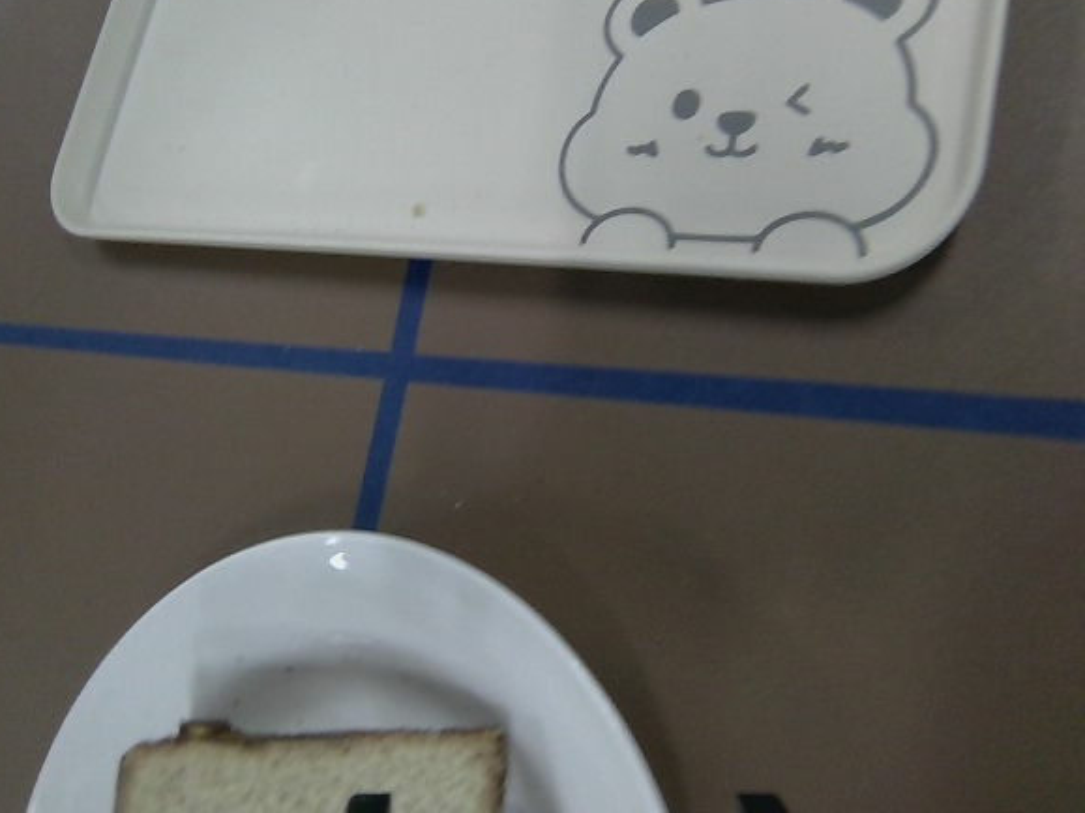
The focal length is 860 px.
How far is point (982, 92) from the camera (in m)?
0.239
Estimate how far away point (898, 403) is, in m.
0.238
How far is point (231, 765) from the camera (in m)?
0.241
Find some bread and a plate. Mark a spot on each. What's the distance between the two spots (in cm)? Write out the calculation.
Bread: at (205, 770), depth ≈ 24.3 cm
Plate: at (321, 630), depth ≈ 26.9 cm
Offset in the image plane ≈ 4.2 cm
Depth offset = 26.9 - 24.3 = 2.6 cm
Straight-line distance = √(offset in the image plane² + depth offset²) = √(4.2² + 2.6²) = 4.9 cm
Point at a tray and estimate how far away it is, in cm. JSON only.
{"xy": [683, 92], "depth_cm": 29.0}
